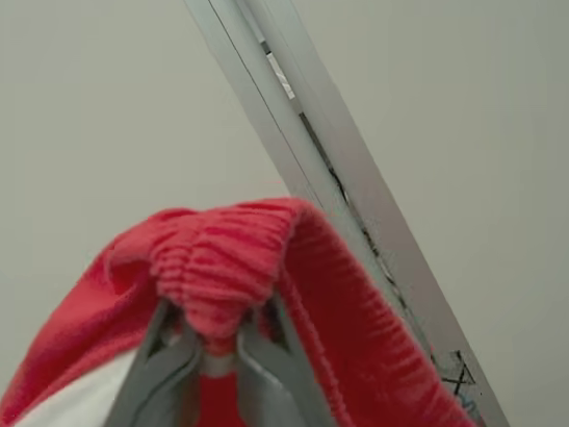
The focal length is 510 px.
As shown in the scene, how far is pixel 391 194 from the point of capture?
1.466ft

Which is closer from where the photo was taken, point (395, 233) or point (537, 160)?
point (537, 160)

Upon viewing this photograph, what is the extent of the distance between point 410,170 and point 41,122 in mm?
360

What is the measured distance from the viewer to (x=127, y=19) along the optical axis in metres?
0.451

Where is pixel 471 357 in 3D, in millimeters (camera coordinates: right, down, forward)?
(159, 124, 460)

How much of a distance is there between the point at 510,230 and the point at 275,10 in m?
0.256

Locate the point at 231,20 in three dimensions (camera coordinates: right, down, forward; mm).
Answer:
(-45, -161, 430)

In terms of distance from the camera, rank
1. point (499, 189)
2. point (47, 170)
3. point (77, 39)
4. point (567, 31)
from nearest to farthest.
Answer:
point (567, 31), point (499, 189), point (77, 39), point (47, 170)

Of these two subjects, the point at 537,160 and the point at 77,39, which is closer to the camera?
the point at 537,160

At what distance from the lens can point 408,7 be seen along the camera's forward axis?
1.345ft

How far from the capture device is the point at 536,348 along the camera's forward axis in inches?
17.64

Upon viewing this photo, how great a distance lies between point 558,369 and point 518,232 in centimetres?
12.1

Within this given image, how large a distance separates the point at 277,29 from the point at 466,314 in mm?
286

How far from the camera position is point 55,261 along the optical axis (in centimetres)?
54.2

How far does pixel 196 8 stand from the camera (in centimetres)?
43.4

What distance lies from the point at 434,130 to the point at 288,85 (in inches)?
4.83

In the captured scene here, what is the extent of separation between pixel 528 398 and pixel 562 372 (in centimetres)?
3.5

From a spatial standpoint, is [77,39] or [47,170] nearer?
[77,39]

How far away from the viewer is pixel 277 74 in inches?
17.20

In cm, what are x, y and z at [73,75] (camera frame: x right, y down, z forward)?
(-20.5, -13.4, 47.8)

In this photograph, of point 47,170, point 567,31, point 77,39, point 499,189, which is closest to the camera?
point 567,31

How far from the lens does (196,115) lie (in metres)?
0.461

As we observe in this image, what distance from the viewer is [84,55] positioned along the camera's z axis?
470 mm
